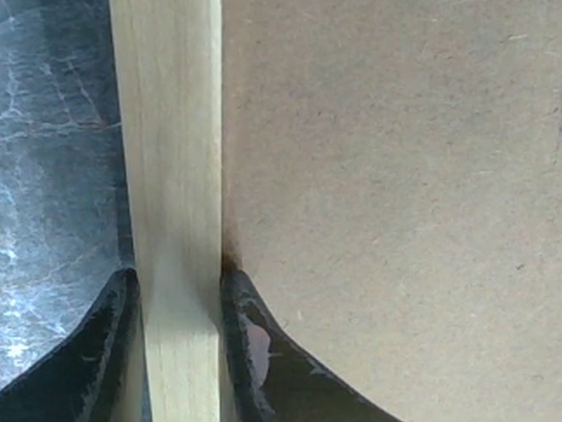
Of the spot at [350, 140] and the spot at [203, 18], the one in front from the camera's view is the spot at [203, 18].
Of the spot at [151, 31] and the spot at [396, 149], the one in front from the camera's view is the spot at [151, 31].
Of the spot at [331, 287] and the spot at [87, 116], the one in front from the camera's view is the spot at [87, 116].
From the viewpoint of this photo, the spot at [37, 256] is 14.4 cm away.
